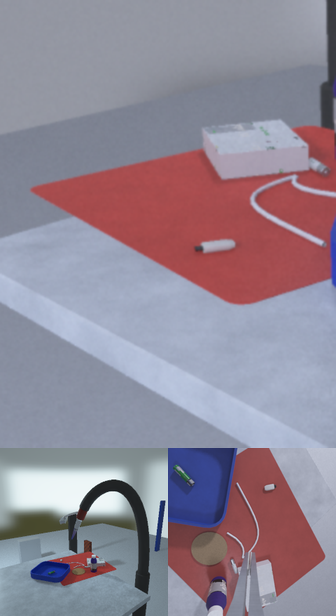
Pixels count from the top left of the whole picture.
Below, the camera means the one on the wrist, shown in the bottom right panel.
Question: In image terms, is the box left of the end effector? Yes or no?
Answer: no

Question: Give the lateral move that would center the gripper on the battery @ 233,566. [m]
Answer: 0.058 left

Question: How far would the fingers have to move in a straight line to touch the tray? [m] Leave out the unit.
Answer: 0.263

Question: gripper to the bottle: go left or go right?
Answer: left

Question: Would the gripper have to move left or right to meet the plug?
Answer: right

Question: How far does the TCP still need to travel forward to reach the level of the bottle? [m] Leave out the unit.
Answer: 0.055

